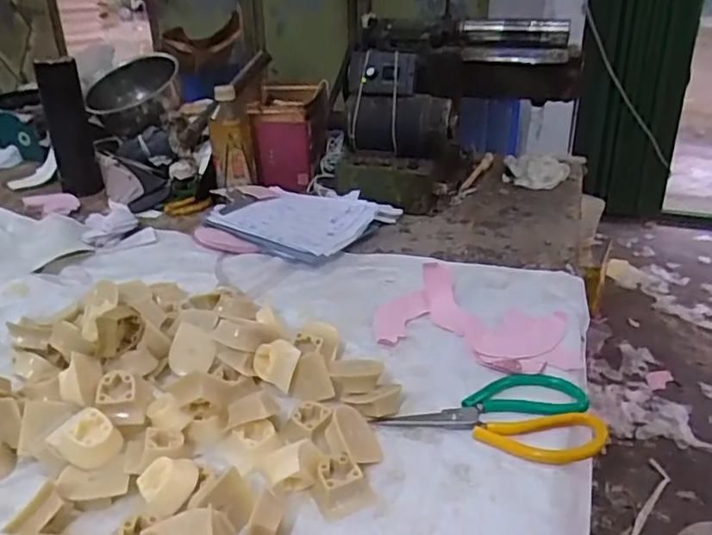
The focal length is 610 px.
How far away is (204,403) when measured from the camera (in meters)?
0.493

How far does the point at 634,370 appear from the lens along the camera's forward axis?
1.690 meters

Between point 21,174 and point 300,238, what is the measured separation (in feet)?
2.107

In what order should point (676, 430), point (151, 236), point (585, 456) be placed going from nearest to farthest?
point (585, 456) → point (151, 236) → point (676, 430)

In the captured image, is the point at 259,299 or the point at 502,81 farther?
the point at 502,81

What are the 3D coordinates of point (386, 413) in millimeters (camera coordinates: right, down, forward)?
(26, 124, 517)

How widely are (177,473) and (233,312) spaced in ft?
0.725

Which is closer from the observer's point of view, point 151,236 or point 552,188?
point 151,236

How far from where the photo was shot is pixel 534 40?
36.77 inches

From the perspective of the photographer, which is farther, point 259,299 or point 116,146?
point 116,146

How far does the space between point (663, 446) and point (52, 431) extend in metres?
1.376

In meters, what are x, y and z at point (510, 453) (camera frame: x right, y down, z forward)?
(0.124, 0.149, 0.489)

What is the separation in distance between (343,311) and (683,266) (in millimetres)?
1967

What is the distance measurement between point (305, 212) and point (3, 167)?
67.0 cm

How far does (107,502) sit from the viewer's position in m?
0.447

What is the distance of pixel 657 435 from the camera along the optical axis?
1.455 metres

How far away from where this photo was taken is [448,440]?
50.4 cm

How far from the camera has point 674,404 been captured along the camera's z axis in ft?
5.156

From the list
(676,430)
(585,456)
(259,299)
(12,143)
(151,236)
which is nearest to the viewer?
(585,456)

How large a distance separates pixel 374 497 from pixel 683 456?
1228mm

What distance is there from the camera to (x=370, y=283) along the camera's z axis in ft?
2.427

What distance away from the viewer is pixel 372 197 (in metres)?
0.933

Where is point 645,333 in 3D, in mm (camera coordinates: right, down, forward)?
(884, 202, 1863)
